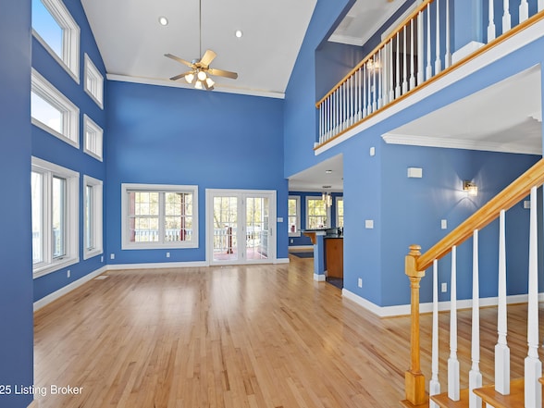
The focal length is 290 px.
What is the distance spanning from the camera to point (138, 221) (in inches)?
300

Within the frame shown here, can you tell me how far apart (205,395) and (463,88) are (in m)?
3.31

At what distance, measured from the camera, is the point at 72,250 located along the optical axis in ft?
17.9

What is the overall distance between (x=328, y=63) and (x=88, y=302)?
20.9 ft

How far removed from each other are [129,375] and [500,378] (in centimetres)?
262

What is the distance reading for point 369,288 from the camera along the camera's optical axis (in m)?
4.13

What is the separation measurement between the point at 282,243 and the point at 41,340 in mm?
5832

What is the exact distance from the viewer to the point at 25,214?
1.90 m

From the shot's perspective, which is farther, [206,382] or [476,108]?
[476,108]

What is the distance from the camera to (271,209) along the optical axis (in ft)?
27.2

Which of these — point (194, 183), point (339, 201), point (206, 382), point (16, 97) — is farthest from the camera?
point (339, 201)

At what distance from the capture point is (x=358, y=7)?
5.77 metres

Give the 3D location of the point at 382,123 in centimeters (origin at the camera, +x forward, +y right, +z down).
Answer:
(384, 146, -106)

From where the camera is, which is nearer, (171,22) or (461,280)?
(461,280)

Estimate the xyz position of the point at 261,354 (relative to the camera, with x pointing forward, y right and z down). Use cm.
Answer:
(282, -10, 145)

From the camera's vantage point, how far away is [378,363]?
8.66 feet

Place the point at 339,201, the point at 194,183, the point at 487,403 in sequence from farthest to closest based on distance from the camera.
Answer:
the point at 339,201 > the point at 194,183 > the point at 487,403

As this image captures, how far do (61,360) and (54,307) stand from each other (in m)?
2.03

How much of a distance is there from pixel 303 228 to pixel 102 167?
7720 mm

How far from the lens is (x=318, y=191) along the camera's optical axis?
1233 centimetres

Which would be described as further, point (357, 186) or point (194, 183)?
point (194, 183)

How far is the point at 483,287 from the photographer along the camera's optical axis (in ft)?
13.9

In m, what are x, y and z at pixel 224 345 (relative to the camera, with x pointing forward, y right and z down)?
(3.02, -0.49, 1.46)
